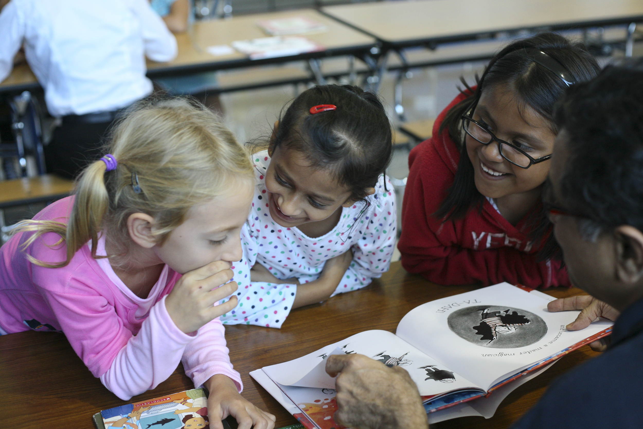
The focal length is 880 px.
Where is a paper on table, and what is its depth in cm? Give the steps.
Position in the image: (276, 47)
Edges: (234, 47), (323, 46)
Span in pixels = sqrt((323 - 234)^2 + (47 - 46)^2) = 89 px
Real span ≈ 23.2 cm
Distance from the camera = focal length * real span / span in pixels = 880 * 23.2 / 89 = 229.4 cm
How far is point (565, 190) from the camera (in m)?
0.853
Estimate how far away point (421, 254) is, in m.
1.283
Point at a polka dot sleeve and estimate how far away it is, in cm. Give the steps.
Position in the image: (373, 243)
Edges: (355, 289), (392, 186)
Span in pixels = sqrt((392 - 355)^2 + (289 - 186)^2) = 109 px
Real span ≈ 15.8 cm
Distance from the camera = focal length * real span / span in pixels = 880 * 15.8 / 109 = 127.6 cm
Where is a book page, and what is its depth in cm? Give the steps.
Position in the image: (382, 353)
Edges: (264, 366), (480, 388)
Span in pixels = sqrt((480 - 264)^2 + (388 - 366)^2) = 217 px
Real span ≈ 26.0 cm
Distance from the camera = focal length * real span / span in pixels = 880 * 26.0 / 217 = 105.4 cm
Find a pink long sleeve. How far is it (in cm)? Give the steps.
Position in the image: (146, 356)
Edges: (116, 394), (173, 322)
Span in pixels = sqrt((173 - 116)^2 + (394 - 322)^2) = 92 px
Real span ≈ 10.5 cm
Distance from the camera = focal length * real span / span in pixels = 880 * 10.5 / 92 = 100.4 cm
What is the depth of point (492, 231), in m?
1.280
